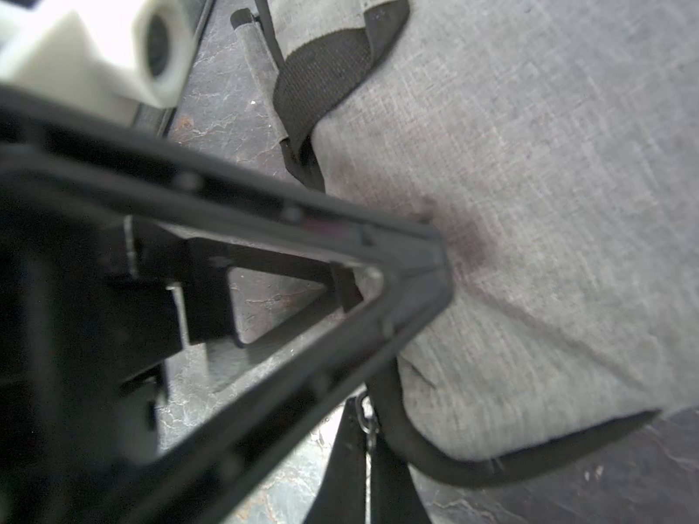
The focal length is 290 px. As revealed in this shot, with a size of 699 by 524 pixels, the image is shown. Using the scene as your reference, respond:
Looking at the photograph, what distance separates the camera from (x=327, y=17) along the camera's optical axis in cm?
11.4

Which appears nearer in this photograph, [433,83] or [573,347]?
[573,347]

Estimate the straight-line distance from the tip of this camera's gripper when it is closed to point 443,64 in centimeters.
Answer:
11.4

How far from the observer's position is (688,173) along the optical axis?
0.225 feet

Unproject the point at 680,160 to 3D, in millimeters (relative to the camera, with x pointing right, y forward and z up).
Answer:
(86, 69, 25)

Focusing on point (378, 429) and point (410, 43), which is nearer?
point (378, 429)

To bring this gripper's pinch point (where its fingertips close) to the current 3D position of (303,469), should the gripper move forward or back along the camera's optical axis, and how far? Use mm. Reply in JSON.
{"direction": "forward", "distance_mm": 53}

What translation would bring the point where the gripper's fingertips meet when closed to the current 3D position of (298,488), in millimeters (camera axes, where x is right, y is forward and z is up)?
(-32, 52, -54)

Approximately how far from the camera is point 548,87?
0.267 ft

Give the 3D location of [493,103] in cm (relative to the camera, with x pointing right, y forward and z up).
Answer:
(4.4, 8.6, 4.5)

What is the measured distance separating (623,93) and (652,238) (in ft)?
0.133

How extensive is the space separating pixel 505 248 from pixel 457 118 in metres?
0.041

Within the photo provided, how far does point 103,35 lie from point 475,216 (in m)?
0.101

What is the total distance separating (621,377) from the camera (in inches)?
2.71

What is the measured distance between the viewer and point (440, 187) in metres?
0.085

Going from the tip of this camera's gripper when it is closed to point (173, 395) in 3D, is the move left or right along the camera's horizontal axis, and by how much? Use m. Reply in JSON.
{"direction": "left", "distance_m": 0.118}

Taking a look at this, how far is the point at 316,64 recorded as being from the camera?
103 millimetres

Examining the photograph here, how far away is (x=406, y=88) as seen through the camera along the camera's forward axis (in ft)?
0.325

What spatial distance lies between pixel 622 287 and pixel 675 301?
0.011 metres

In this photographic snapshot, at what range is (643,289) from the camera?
6.5 centimetres

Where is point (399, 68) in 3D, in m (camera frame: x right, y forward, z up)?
(0.018, 0.102, 0.064)

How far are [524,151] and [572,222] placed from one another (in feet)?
0.075

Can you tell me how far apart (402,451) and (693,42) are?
134 mm

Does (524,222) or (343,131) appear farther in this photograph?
(343,131)

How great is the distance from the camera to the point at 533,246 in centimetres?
7.3
